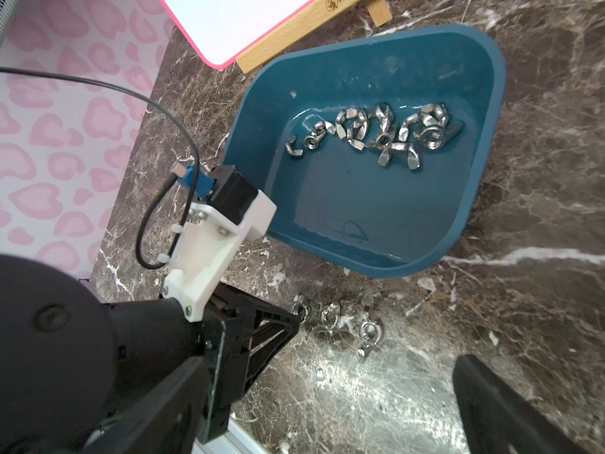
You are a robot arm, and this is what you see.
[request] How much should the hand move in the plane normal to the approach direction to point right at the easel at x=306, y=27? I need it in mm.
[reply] The gripper should go 23 mm left and 146 mm up.
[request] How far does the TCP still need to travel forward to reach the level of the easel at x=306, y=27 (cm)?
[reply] That'd be 27.4 cm.
